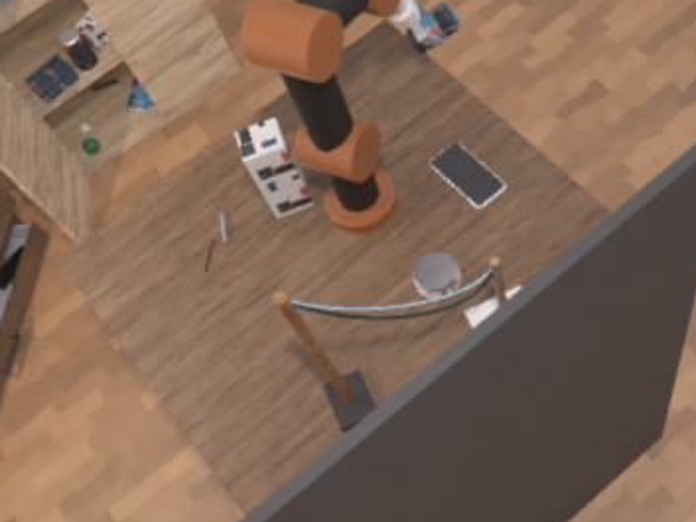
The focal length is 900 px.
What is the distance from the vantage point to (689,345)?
7.791 ft

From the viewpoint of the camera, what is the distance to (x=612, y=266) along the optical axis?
1.206m

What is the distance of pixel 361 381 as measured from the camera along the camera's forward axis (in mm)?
1563

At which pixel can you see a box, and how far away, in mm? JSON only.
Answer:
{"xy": [275, 168], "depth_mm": 1664}

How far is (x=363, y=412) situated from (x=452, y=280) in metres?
0.281

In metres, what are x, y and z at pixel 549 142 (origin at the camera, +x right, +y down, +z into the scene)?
(0.627, -0.372, 2.800)

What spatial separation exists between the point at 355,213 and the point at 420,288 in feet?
0.679

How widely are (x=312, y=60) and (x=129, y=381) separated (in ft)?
5.450

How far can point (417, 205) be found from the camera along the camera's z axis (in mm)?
1729

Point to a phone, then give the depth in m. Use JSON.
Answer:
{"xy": [468, 176], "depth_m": 1.724}

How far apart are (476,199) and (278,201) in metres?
0.373

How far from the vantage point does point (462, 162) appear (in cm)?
174.2

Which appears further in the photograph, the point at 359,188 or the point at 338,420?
the point at 359,188

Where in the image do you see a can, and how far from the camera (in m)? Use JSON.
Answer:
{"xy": [436, 274], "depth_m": 1.606}

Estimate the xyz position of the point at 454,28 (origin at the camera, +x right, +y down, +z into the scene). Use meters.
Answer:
(0.206, -0.449, 1.763)

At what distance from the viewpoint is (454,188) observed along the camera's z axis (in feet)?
5.662

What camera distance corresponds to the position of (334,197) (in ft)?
5.705

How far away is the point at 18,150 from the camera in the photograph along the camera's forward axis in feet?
8.834
